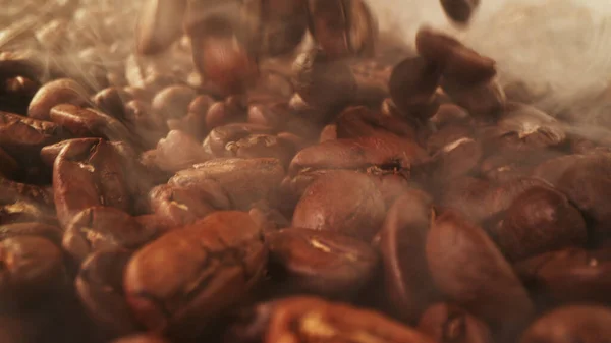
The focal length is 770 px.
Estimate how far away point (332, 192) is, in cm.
7.0
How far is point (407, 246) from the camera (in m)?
0.06
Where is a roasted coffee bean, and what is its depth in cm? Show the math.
Position in the image: (196, 272)
Opposite edges: (132, 309), (261, 232)
Size in pixels = sqrt((261 - 132)^2 + (309 - 232)^2) = 150 px
Real size ≈ 1.1 cm
Depth = focal length * real size / size in pixels = 770 * 1.1 / 150 = 5.6 cm
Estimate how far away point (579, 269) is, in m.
0.06
